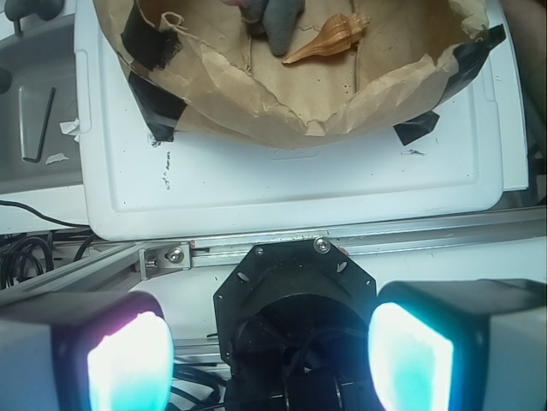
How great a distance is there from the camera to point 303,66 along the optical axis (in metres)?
0.30

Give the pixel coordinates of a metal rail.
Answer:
[342, 241]

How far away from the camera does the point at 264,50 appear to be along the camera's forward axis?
0.979 ft

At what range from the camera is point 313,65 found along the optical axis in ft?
0.97

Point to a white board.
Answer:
[282,183]

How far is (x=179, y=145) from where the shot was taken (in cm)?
32.0

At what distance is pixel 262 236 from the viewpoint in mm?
316

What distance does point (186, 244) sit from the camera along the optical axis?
31.9 cm
